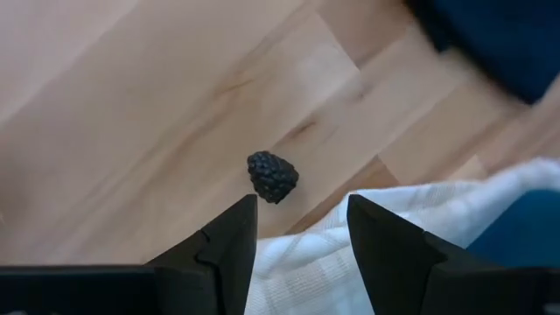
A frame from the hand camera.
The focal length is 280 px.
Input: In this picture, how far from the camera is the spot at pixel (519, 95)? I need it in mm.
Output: Looks like 167 millimetres.
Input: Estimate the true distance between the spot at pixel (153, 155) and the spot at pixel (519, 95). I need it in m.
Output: About 0.211 metres, straight-line.
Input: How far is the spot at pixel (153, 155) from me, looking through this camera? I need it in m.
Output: I'd estimate 0.144 metres.
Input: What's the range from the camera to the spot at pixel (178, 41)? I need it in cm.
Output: Roughly 13.4 centimetres from the viewpoint.
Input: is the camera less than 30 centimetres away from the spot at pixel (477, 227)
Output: yes
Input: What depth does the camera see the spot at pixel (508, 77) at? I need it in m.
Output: It's 0.161 metres away.
